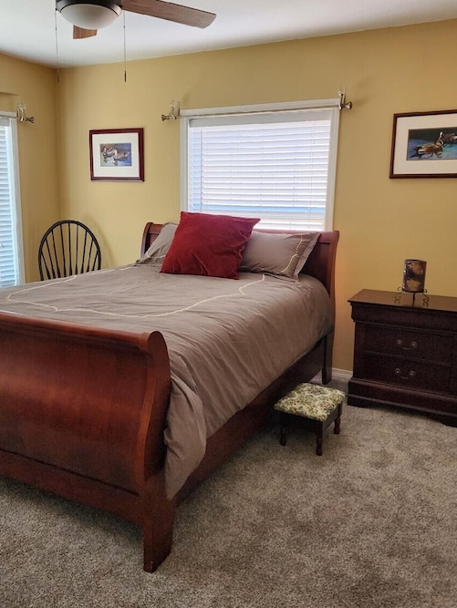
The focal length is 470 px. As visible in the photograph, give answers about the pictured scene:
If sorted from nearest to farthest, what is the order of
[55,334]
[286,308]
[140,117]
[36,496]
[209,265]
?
[55,334] < [36,496] < [286,308] < [209,265] < [140,117]

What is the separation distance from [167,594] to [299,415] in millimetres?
1082

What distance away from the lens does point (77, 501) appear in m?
1.77

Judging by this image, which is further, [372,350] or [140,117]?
[140,117]

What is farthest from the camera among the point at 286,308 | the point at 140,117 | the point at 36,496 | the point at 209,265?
the point at 140,117

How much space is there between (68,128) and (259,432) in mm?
3323

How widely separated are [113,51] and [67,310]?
8.43 feet

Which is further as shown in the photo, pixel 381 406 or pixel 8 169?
pixel 8 169

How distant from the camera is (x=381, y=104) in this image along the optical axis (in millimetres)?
3170

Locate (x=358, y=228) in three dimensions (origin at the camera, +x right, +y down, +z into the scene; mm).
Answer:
(932, -546, 3390)

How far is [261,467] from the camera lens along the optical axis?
91.9 inches

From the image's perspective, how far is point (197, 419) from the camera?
1632 millimetres

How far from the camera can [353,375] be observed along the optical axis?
308cm

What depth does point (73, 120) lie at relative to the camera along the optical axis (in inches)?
169

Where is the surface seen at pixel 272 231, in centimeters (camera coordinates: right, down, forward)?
(32, -55, 351)

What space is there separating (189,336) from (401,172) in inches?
83.4

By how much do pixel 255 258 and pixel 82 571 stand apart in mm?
2166

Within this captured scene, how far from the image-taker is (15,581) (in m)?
1.59

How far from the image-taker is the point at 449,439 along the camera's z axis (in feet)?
8.68

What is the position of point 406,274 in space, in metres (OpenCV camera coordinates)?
(1.12, -0.19, 3.01)

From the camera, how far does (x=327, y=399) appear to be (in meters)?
2.51

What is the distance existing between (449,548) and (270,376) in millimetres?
985

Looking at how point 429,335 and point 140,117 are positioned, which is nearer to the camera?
point 429,335
